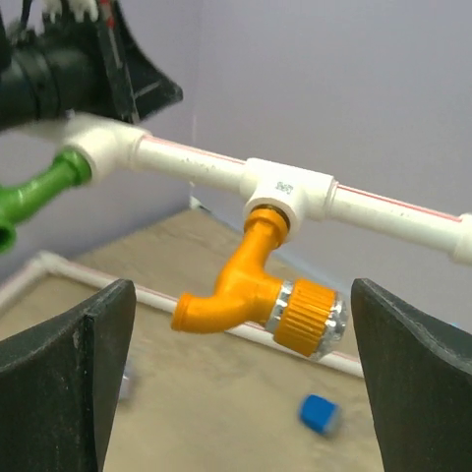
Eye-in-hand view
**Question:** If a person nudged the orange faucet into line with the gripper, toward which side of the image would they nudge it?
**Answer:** Left

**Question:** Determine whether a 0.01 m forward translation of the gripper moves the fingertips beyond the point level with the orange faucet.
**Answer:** No

